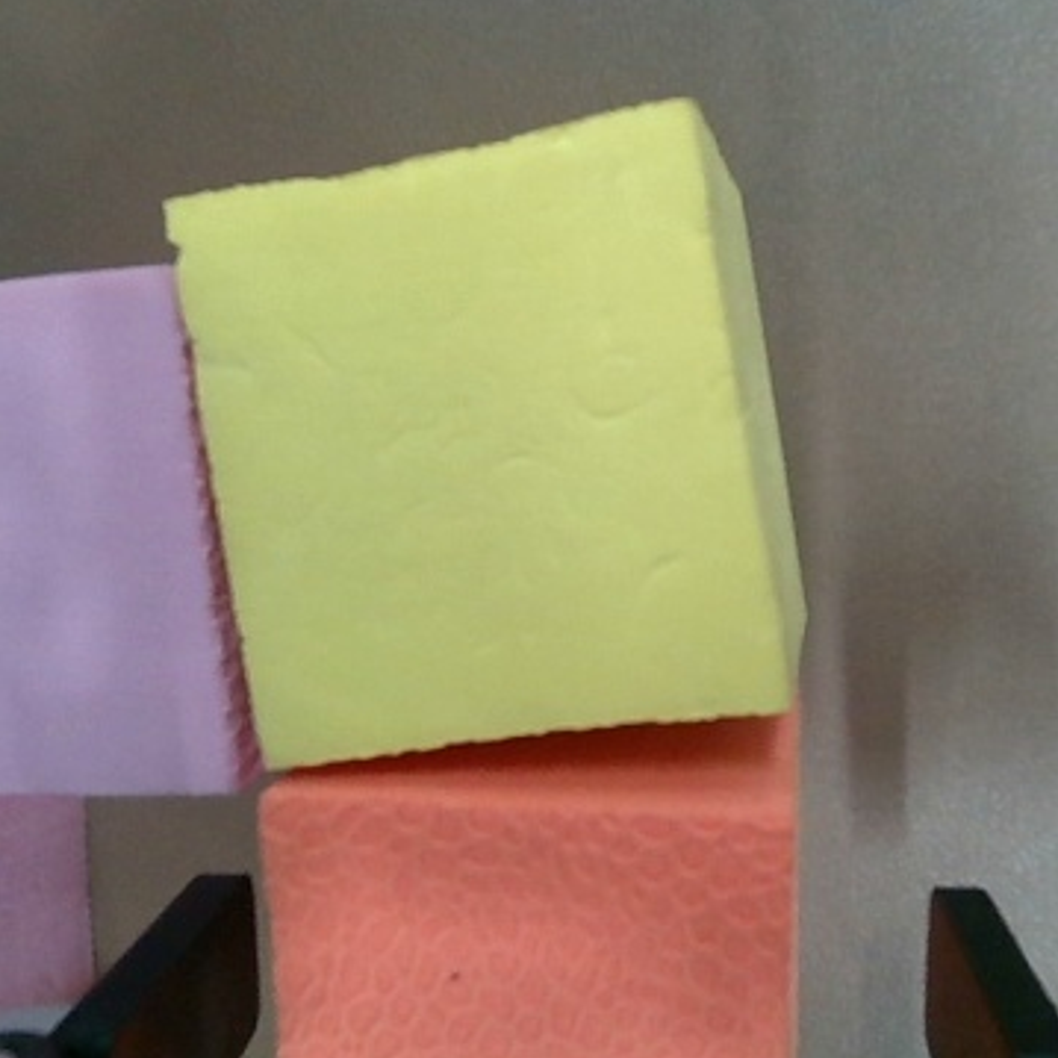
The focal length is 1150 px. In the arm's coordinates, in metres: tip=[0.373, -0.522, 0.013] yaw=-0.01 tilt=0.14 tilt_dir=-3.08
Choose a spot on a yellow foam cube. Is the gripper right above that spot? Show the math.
Yellow foam cube: pixel (484, 366)
Spot straight below the gripper: (594, 944)
Error right in the image ≈ -0.002 m
Error up in the image ≈ 0.082 m
Image right, in the arm's axes = (cos(yaw), sin(yaw)) = (cos(-0.01), sin(-0.01)) = (1.000, -0.010)
Image up, in the arm's axes = (-sin(yaw), cos(yaw)) = (0.010, 1.000)
Move = error right × image right + error up × image up = -0.002 × (1.000, -0.010) + 0.082 × (0.010, 1.000) = (-0.001, 0.082) m
Goal = tip + move = (0.373, -0.522) + (-0.001, 0.082) = (0.372, -0.440) m
Distance to move = √((-0.001)² + 0.082²) = 0.082 m
Lined up (within 0.02 m)? 0.082 ≥ 0.02, so no
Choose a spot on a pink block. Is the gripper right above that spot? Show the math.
Pink block: pixel (534, 935)
Spot straight below the gripper: (594, 944)
Error right in the image ≈ 0.003 m
Error up in the image ≈ 0.023 m
Image right, in the arm's axes = (cos(yaw), sin(yaw)) = (cos(-0.01), sin(-0.01)) = (1.000, -0.010)
Image up, in the arm's axes = (-sin(yaw), cos(yaw)) = (0.010, 1.000)
Move = error right × image right + error up × image up = 0.003 × (1.000, -0.010) + 0.023 × (0.010, 1.000) = (0.003, 0.023) m
Goal = tip + move = (0.373, -0.522) + (0.003, 0.023) = (0.376, -0.499) m
Distance to move = √(0.003² + 0.023²) = 0.023 m
Lined up (within 0.02 m)? 0.023 ≥ 0.02, so no
